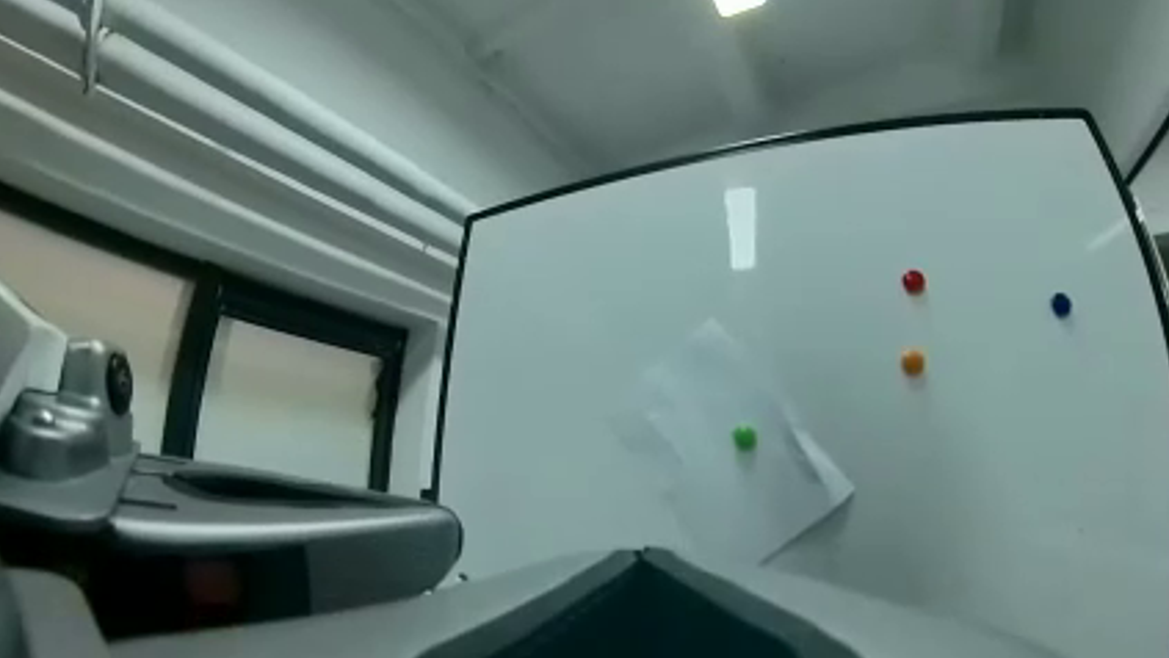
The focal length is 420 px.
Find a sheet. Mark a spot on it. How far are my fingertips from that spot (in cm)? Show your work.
Where the fingertips would meet: at (615, 541), depth ≈ 10.7 cm
Sheet: at (708, 407), depth ≈ 55.6 cm
Forward = object depth - fingertip depth = 55.6 - 10.7 = 44.9 cm
Right of the fingertips ≈ 9.8 cm
Down from the fingertips ≈ 3.3 cm
Total distance = sqrt(forward^2 + right^2 + down^2) = sqrt(44.9^2 + 9.8^2 + 3.3^2) = 46.1 cm
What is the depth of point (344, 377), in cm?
163.8
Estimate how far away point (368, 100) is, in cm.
149.1
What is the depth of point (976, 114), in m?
0.505
